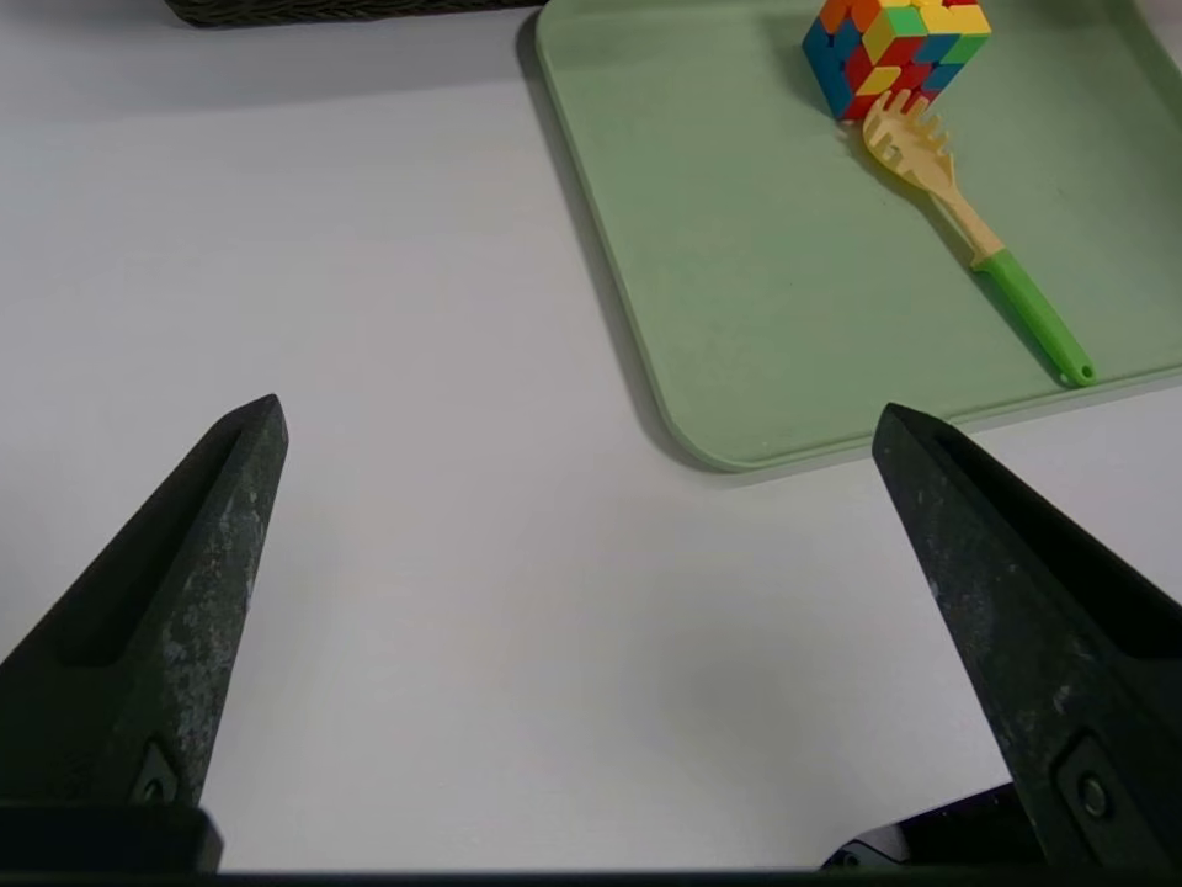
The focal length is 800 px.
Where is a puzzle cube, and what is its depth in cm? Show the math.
Location: (887, 44)
Opposite edges: (808, 60), (969, 60)
Size in pixels = 969 − 808 = 161 px
Physical size ≈ 7.7 cm
Distance = focal length × physical size ÷ size in pixels = 800 × 7.7 ÷ 161 = 38.3 cm
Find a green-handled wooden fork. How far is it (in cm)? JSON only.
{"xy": [903, 131], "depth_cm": 40.6}
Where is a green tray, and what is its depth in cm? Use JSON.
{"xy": [815, 312], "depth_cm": 37.0}
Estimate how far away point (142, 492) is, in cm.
29.6
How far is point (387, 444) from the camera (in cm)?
31.7
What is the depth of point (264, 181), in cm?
35.1
